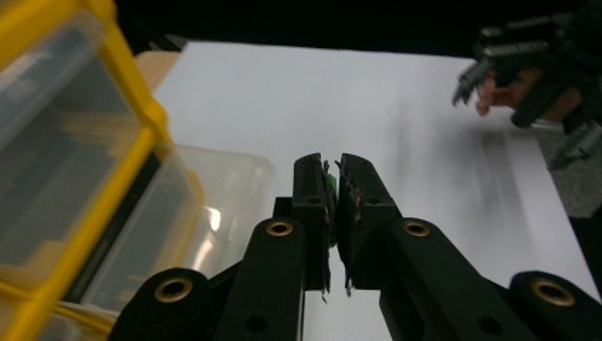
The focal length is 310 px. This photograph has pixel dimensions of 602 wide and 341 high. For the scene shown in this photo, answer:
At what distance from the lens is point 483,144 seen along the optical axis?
1.182ft

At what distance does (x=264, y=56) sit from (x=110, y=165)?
1.149ft

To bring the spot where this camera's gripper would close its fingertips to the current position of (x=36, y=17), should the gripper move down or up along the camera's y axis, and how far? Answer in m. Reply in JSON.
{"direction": "up", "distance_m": 0.074}

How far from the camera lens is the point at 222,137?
0.380 metres

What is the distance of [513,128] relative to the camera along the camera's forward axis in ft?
1.229

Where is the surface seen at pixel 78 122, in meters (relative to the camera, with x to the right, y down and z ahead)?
(-0.122, -0.026, 0.167)

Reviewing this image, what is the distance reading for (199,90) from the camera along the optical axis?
0.438 meters

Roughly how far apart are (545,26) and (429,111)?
5.99 inches

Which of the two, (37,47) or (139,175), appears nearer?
(37,47)

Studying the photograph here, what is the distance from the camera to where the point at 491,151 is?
0.354m

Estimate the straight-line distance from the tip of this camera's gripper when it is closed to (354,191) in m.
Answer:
0.028

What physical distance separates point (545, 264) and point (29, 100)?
0.379 metres

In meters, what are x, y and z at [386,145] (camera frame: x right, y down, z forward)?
(0.101, -0.030, 0.364)

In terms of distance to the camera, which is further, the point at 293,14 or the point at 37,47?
the point at 293,14

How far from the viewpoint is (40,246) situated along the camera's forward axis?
5.94 inches

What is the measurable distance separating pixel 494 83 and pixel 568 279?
0.183 metres

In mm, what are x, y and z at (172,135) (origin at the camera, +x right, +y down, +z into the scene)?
(-160, -44, 384)

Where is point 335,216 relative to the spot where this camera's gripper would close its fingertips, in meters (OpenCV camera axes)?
(0.001, 0.007, -0.018)

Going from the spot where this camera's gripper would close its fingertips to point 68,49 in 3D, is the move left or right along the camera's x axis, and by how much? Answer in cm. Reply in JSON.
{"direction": "left", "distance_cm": 12.0}

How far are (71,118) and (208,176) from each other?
10.6cm

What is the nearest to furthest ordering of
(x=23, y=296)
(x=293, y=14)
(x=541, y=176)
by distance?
(x=23, y=296) → (x=541, y=176) → (x=293, y=14)

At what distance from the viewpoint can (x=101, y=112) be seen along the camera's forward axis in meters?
0.180

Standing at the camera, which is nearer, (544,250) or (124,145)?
(124,145)

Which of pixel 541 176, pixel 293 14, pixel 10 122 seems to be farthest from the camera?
pixel 293 14

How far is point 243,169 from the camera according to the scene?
0.232 metres

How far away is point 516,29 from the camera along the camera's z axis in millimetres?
260
